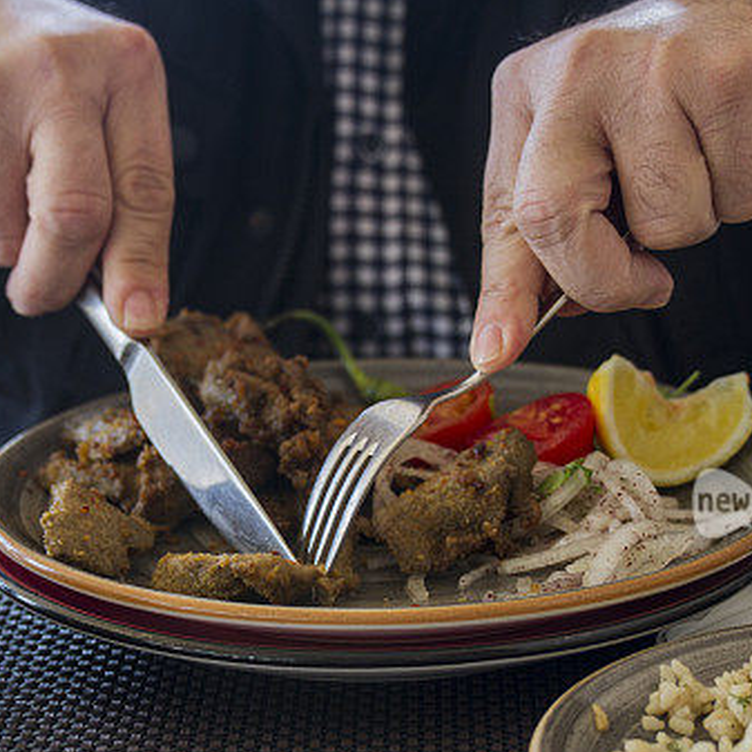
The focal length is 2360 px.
> What would you say the width of the knife at (186, 438) is, in centimetres? Reply in plain English.
Around 1.9 cm, I'd say.
> Measure the fork at (369, 460) to the dark woven placemat at (340, 730), straight line. (Unit: centimetres) Reply in plain English.
Somewhere around 11.0 cm.
> How distant is the knife at (186, 438) from the fried liver piece at (248, 579), in centimetres? Reply in plain English.
About 9.5 cm.
